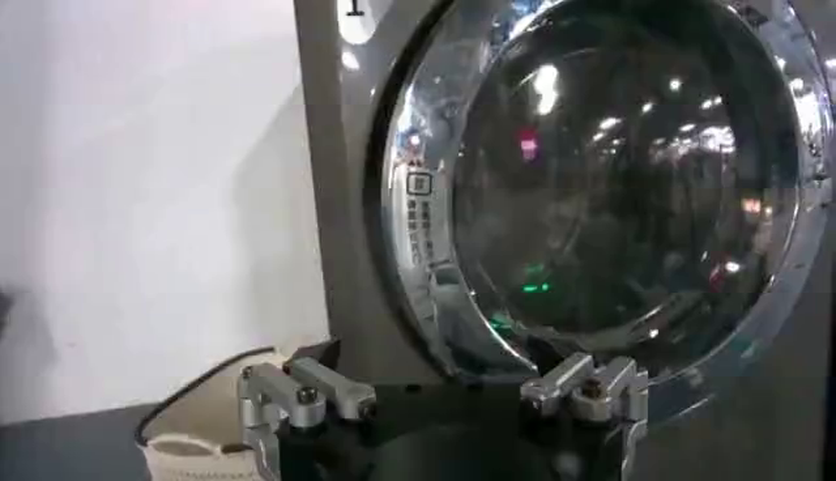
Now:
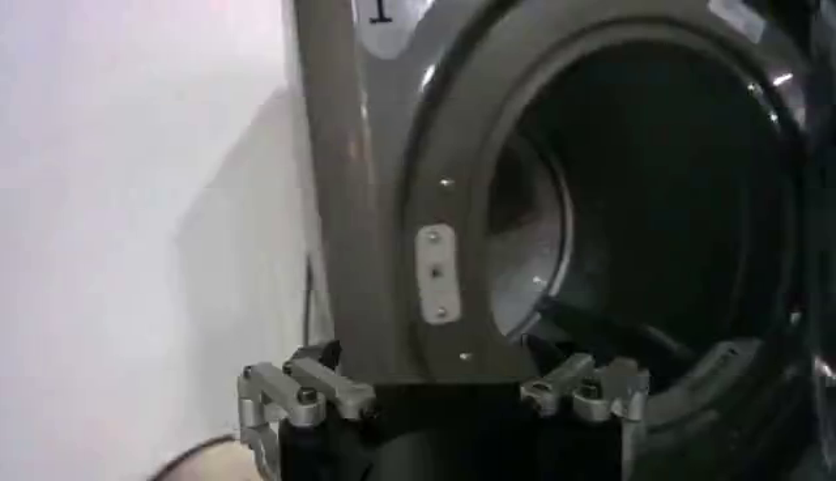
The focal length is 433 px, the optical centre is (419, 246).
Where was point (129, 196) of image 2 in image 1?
[196, 145]
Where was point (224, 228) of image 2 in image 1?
[273, 175]
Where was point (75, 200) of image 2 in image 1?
[154, 147]
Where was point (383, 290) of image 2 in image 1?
[355, 227]
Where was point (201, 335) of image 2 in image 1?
[253, 267]
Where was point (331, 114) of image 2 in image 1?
[318, 87]
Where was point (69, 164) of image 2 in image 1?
[149, 116]
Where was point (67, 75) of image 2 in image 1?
[147, 38]
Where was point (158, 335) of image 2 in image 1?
[219, 264]
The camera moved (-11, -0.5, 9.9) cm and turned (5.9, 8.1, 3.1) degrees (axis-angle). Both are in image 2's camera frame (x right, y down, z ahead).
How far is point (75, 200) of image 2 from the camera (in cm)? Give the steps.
Match in image 1: (154, 147)
Lens distortion: small
With the camera's turn undone = (154, 147) rotated by (-5.9, -8.1, -3.1) degrees = (63, 202)
Parallax in x = 63 - 75 = -12 px
Pixels from centre = 63 - 419 = -356 px
Depth = (focal length * move right - pixels from centre * move ahead) / parallax = (433 * (-11) - (-356) * 9.9) / (-12) = (-4763 - (-3524.4)) / (-12) = -1238.6 / (-12) = 103.2 cm
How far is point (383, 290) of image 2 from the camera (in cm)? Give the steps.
Match in image 1: (355, 227)
Lens distortion: small
With the camera's turn undone = (355, 227) rotated by (-5.9, -8.1, -3.1) degrees = (291, 277)
Parallax in x = 291 - 383 = -92 px
Pixels from centre = 291 - 419 = -128 px
Depth = (focal length * move right - pixels from centre * move ahead) / parallax = (433 * (-11) - (-128) * 9.9) / (-92) = (-4763 - (-1267.2)) / (-92) = -3495.8 / (-92) = 38.0 cm
